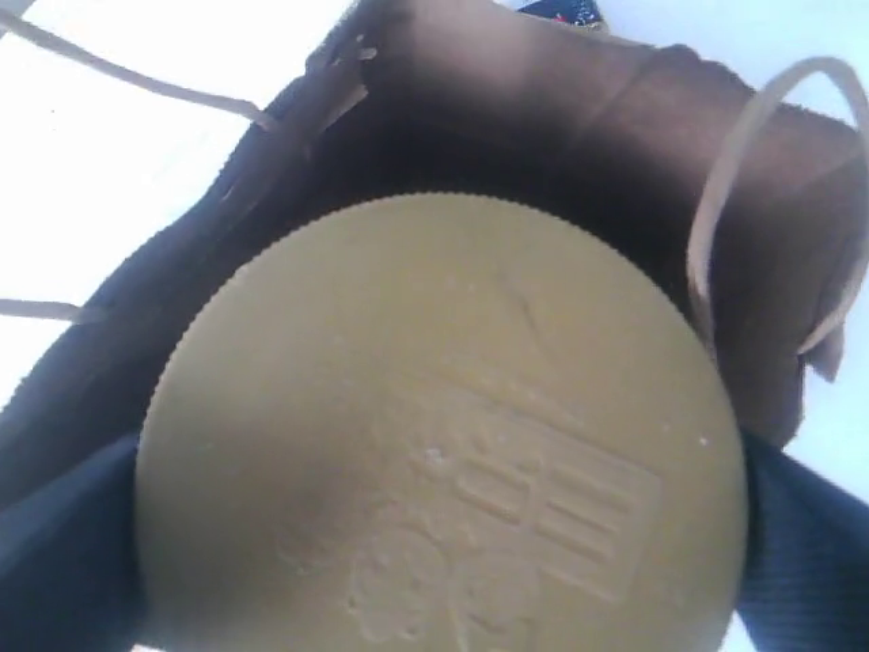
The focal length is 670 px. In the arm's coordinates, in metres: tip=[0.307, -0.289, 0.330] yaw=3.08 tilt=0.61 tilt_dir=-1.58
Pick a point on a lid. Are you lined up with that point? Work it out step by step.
Lid: pixel (408, 408)
Where the gripper would land, going straight down: (442, 473)
Error right in the image ~ -0.005 m
Error up in the image ~ 0.010 m
Image right, in the arm's axes = (cos(yaw), sin(yaw)) = (cos(3.08), sin(3.08)) = (-0.998, 0.062)
Image up, in the arm's axes = (-sin(yaw), cos(yaw)) = (-0.062, -0.998)
Move = error right * image right + error up * image up = -0.005 * (-0.998, 0.062) + 0.010 * (-0.062, -0.998) = (0.004, -0.010) m
Target = tip + move = (0.307, -0.289) + (0.004, -0.010) = (0.311, -0.299) m
Distance to move = sqrt(0.004**2 + (-0.010)**2) = 0.011 m
Lined up (within 0.02 m)? 0.011 < 0.02, so yes
